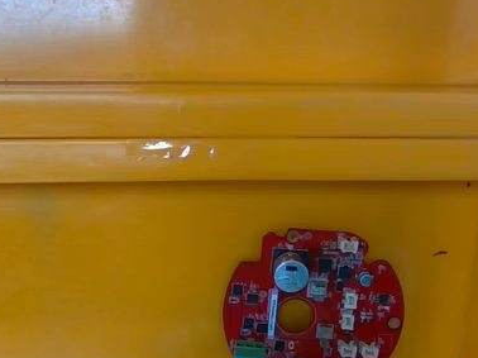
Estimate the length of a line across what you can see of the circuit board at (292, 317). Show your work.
Real size ≈ 9.1 cm
Endpoints: (224, 317), (402, 317)
Apparent size = 402 − 224 = 178 px
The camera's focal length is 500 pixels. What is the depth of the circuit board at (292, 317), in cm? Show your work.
Distance from the camera = focal length × real size ÷ apparent size = 500 × 9.1 ÷ 178 = 25.6 cm
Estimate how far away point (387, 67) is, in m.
0.23
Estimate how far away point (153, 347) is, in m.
0.27
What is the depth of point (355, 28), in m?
0.23
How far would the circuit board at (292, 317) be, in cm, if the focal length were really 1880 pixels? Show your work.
Distance from the camera = focal length × real size ÷ apparent size = 1880 × 9.1 ÷ 178 = 96.1 cm
